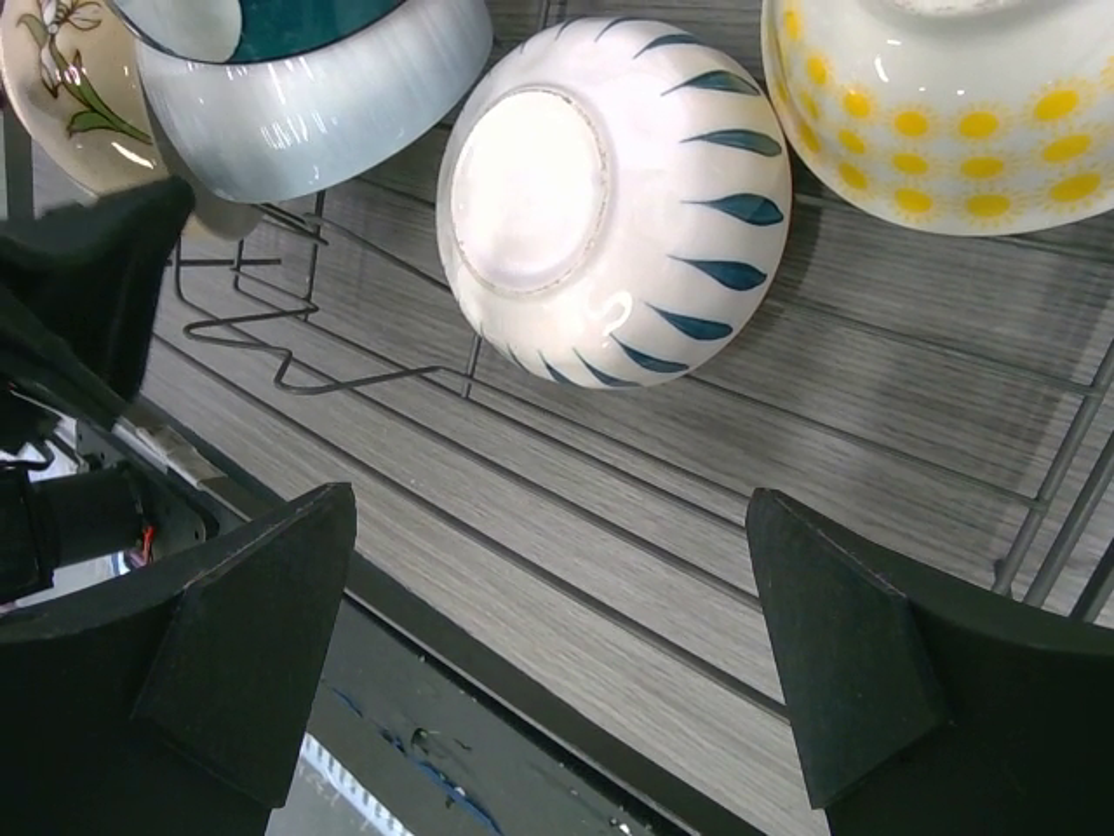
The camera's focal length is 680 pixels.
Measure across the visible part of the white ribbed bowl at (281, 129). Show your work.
Actual size ≈ 9.6 cm
Edge pixels: (167, 129), (474, 79)
Size in pixels = √((474 − 167)² + (129 − 79)²) = 311 px
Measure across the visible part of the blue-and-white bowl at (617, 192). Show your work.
Actual size ≈ 10.0 cm
Edge pixels: (439, 181), (788, 225)
Size in pixels = √((788 − 439)² + (225 − 181)²) = 352 px
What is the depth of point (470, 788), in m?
0.35
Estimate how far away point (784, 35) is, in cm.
15.6
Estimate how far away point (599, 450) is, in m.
0.27
